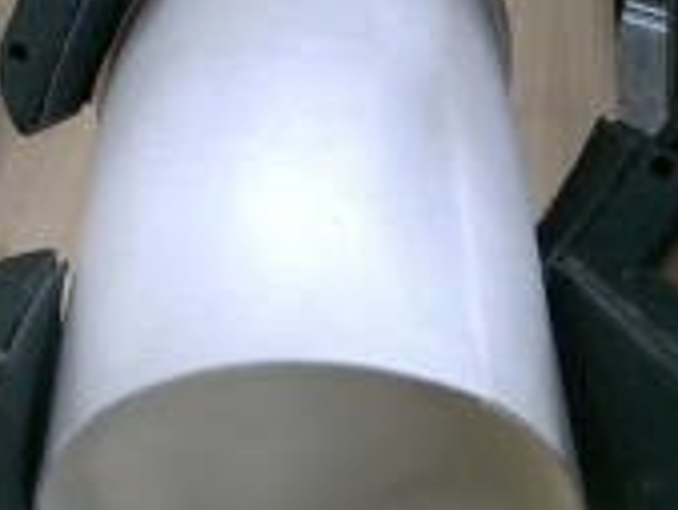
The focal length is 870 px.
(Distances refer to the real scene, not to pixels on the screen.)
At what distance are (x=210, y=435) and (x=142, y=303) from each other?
1.3 centimetres

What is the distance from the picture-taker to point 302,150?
0.083 metres

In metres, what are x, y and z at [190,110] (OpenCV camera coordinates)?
(-0.016, -0.016, 0.092)

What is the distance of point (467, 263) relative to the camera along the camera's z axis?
3.11 inches

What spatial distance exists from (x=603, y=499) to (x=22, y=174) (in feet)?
0.524

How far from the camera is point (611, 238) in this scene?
4.83 inches

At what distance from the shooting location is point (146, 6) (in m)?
0.124

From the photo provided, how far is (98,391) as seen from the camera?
7.0 cm

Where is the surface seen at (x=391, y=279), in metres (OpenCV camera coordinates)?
(0.004, 0.002, 0.073)

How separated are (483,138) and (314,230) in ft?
0.098

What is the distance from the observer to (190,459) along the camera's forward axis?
2.88 inches

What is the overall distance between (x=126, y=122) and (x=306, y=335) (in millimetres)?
45

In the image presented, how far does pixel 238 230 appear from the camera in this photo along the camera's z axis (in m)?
0.076

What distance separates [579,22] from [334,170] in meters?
0.225

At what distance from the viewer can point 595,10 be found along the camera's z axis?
0.948 feet

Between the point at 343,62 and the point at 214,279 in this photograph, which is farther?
the point at 343,62

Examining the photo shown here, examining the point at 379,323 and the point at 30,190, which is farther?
the point at 30,190

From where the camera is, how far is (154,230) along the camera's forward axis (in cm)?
8.0

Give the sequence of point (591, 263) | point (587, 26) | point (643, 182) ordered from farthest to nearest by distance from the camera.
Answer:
point (587, 26)
point (643, 182)
point (591, 263)

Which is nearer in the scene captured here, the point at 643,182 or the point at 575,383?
the point at 575,383

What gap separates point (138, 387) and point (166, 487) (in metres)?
0.013

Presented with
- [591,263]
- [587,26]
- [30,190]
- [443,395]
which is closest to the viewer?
[443,395]

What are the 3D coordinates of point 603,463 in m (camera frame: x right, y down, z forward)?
(0.023, 0.019, 0.082)
